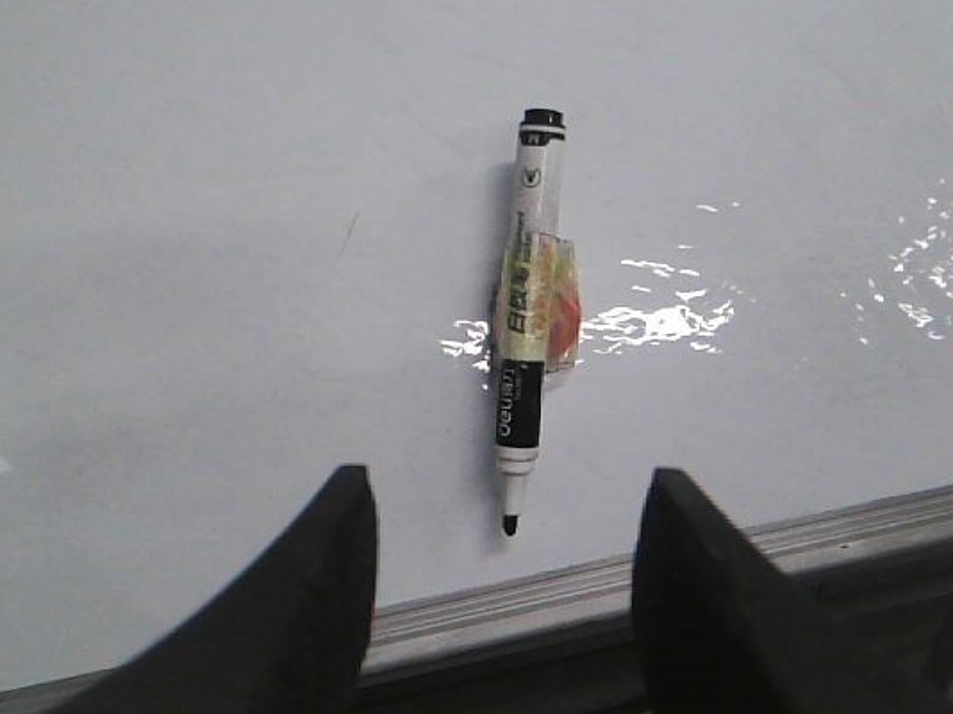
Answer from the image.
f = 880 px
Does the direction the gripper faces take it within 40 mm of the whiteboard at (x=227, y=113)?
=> no
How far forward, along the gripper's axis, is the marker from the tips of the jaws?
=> Along where the gripper points, the separation between its tips and the marker is 163 mm.
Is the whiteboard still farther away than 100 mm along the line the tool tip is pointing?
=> yes
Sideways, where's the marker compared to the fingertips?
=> The arm's lateral step to align the jaws with the marker is 9 mm right.
